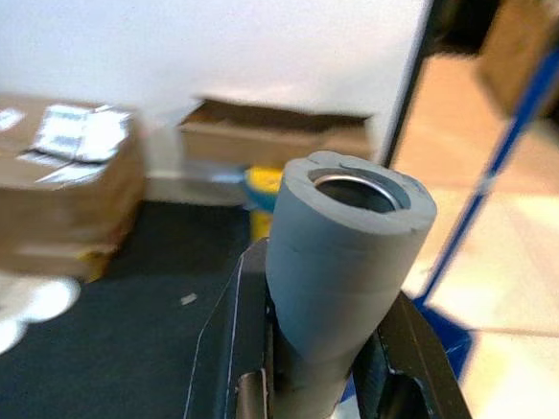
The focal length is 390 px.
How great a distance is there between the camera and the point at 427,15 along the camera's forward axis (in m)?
0.83

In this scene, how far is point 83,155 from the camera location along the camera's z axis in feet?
3.06

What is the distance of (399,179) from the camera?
7.4cm

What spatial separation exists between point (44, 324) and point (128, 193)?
0.35m

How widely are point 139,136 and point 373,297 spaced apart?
105.8cm

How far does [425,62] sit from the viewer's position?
0.89 m

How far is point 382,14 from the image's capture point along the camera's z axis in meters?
0.82

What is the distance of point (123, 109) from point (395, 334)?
104.6cm

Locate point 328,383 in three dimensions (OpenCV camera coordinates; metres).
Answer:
(0.010, 0.034, 0.079)

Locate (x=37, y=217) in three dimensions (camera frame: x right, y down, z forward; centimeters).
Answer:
(-53.1, 1.7, 85.0)

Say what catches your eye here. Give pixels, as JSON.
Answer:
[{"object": "broom", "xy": [343, 255]}]

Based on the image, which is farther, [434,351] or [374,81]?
[374,81]

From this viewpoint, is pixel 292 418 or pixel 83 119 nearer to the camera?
pixel 292 418

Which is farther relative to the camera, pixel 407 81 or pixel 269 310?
pixel 407 81

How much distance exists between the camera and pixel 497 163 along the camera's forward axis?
59.0cm

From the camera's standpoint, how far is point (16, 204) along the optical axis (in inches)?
32.59

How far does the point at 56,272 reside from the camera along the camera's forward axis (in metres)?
0.96
